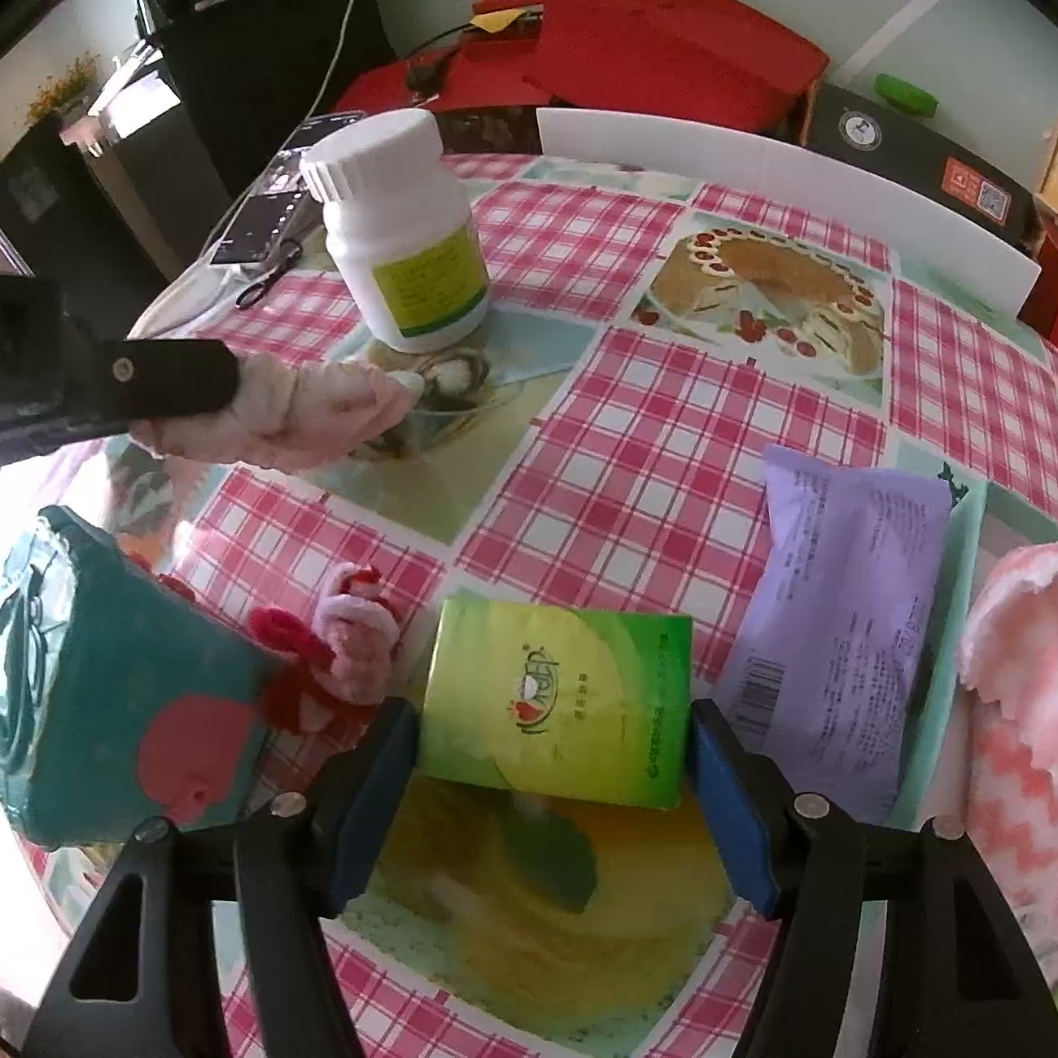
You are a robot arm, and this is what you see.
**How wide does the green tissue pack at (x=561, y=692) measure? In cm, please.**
6.3cm

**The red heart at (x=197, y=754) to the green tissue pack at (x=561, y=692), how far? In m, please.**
0.102m

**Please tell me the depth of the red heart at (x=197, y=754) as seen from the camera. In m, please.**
0.106m

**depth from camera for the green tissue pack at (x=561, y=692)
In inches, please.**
4.5in

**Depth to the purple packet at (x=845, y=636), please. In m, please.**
0.114m

